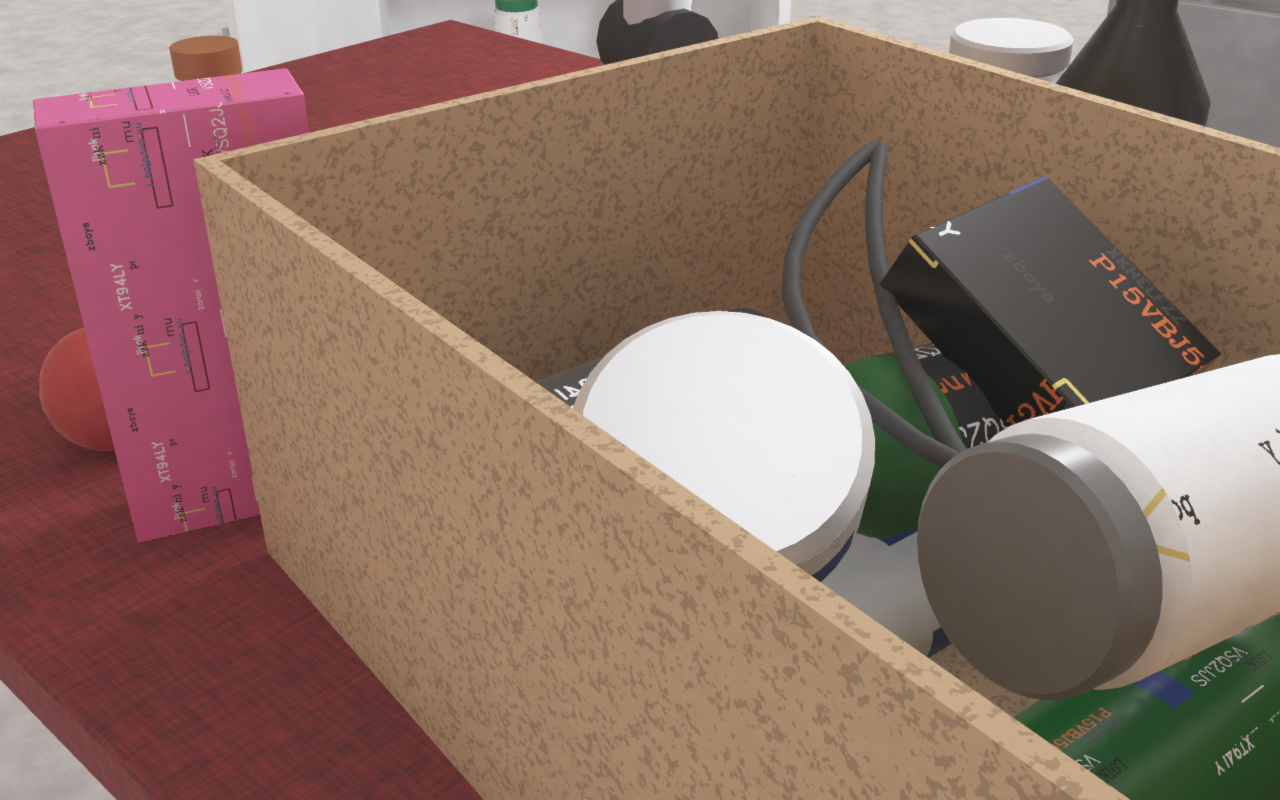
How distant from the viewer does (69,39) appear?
367.8cm

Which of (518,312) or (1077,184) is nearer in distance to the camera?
(1077,184)

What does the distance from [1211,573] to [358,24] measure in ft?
5.76

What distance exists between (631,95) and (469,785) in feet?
0.95

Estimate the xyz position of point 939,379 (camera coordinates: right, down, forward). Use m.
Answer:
(0.096, -0.007, 0.428)

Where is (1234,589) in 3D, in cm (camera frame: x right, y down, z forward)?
(13.7, 4.4, 30.9)

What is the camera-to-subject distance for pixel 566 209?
56.8 cm

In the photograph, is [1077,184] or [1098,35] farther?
[1098,35]

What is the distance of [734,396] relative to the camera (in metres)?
0.37

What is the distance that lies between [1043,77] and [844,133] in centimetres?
11.2

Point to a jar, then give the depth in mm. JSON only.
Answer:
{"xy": [1110, 534], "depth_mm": 289}

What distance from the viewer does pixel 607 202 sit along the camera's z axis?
1.902 feet

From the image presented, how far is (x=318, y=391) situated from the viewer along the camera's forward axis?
0.44m

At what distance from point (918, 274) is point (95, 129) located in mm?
292

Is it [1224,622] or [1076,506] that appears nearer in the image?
[1076,506]

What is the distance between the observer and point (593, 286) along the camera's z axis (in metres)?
0.59

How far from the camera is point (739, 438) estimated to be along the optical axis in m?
0.36

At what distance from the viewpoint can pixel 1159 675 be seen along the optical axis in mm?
383
